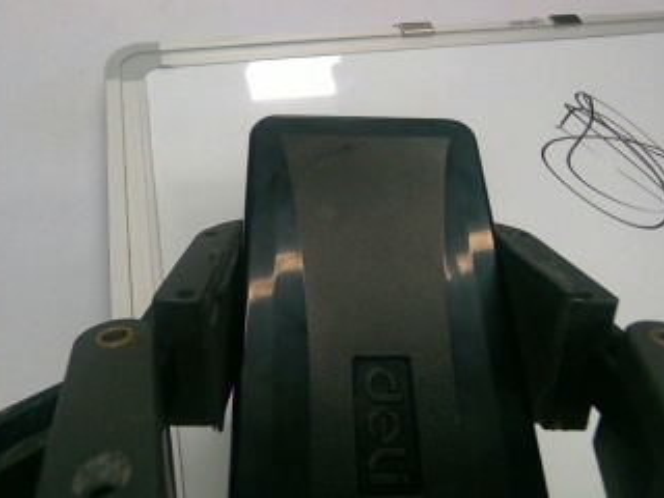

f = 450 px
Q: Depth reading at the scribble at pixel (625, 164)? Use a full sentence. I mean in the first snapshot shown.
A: The scribble at pixel (625, 164) lies at roughly 21.7 centimeters from the camera.
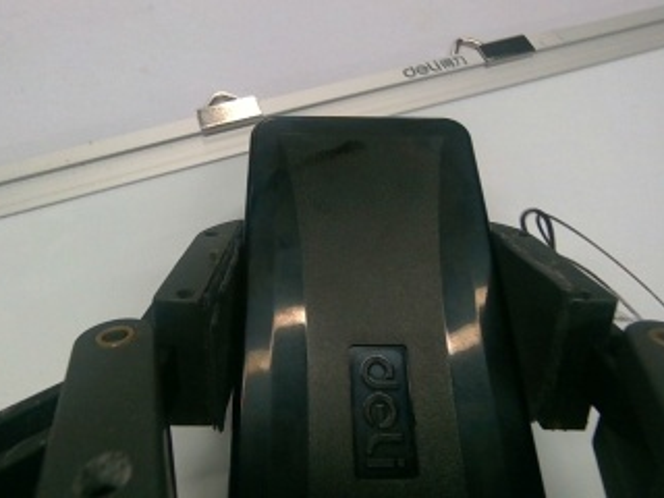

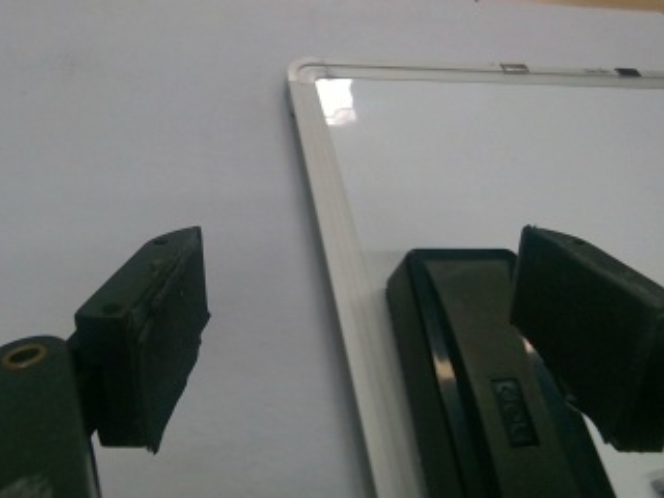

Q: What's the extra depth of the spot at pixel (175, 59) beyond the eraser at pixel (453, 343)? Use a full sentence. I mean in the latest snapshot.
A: From the viewpoint, the spot at pixel (175, 59) is farther than the eraser at pixel (453, 343) by approximately 11.5 centimeters.
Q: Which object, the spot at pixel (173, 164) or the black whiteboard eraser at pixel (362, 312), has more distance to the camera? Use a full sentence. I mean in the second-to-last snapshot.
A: From the camera's viewpoint, the farther of the spot at pixel (173, 164) and the black whiteboard eraser at pixel (362, 312) is the spot at pixel (173, 164).
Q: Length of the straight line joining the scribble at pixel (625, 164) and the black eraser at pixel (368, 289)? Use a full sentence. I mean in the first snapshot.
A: Measured point to point, the scribble at pixel (625, 164) and the black eraser at pixel (368, 289) are 19.8 centimeters apart.
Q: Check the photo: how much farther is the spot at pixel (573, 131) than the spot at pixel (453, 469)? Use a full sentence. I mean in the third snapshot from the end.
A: From the camera, the spot at pixel (573, 131) is more distant than the spot at pixel (453, 469) by 15.7 centimeters.
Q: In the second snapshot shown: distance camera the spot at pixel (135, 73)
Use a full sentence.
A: The spot at pixel (135, 73) sits 15.9 centimeters from the camera.
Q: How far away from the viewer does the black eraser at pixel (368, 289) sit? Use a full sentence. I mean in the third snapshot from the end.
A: As far as I can tell, the black eraser at pixel (368, 289) is 7.7 centimeters from the camera.
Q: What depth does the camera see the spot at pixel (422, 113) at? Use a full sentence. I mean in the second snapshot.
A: From where the picture was taken, the spot at pixel (422, 113) is about 14.3 centimeters away.
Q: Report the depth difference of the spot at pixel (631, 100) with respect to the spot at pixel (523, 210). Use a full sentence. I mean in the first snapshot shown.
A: With the spot at pixel (523, 210) set to zero depth, the spot at pixel (631, 100) sits at 4.9 centimeters.
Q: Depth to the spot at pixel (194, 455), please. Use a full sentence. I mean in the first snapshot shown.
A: From the lens, the spot at pixel (194, 455) is about 12.4 centimeters away.
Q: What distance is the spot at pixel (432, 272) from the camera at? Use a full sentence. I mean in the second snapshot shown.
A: The camera sees the spot at pixel (432, 272) at a depth of 8.0 centimeters.
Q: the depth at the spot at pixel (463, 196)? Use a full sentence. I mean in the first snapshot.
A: The depth at the spot at pixel (463, 196) is 8.8 centimeters.
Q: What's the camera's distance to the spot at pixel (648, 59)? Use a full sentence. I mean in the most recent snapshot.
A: In camera coordinates, the spot at pixel (648, 59) has a depth of 37.8 centimeters.
